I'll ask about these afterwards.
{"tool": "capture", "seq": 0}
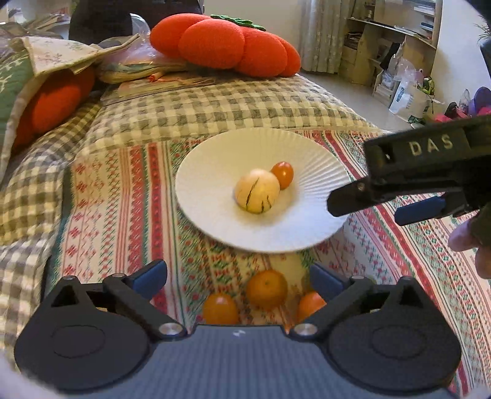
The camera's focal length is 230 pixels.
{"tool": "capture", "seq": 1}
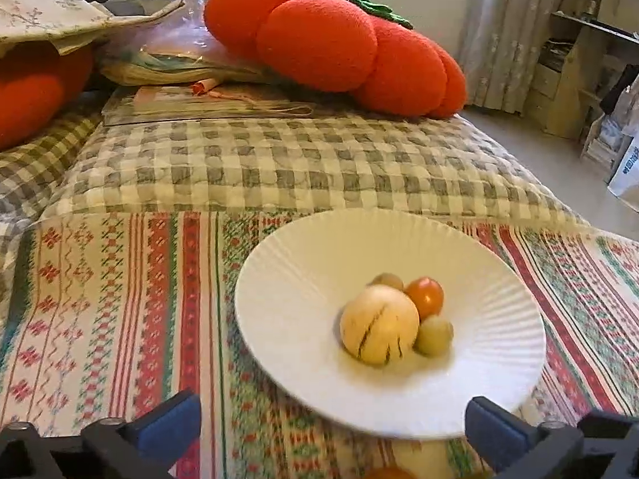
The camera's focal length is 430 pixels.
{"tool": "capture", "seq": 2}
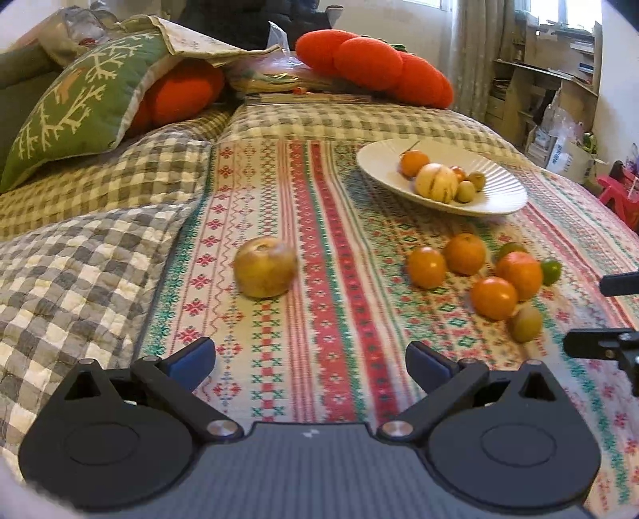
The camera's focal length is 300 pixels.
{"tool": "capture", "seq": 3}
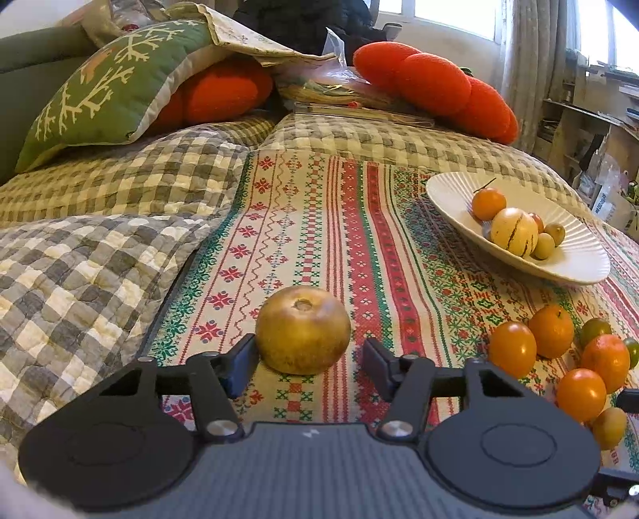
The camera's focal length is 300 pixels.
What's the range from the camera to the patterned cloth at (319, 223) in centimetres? 28.6 cm
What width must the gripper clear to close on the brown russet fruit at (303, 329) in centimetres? 4.8 cm
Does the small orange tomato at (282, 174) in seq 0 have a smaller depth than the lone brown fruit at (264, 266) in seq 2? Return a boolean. false
